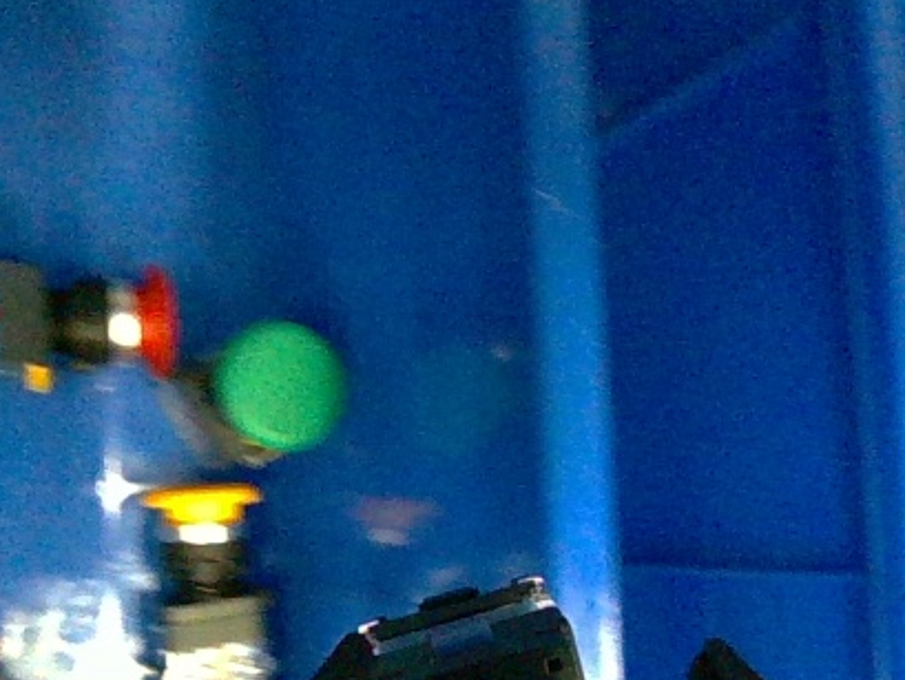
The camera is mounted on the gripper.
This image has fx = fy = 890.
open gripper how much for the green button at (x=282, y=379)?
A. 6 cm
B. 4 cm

B

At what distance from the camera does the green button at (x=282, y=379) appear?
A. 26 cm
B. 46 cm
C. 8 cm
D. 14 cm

A

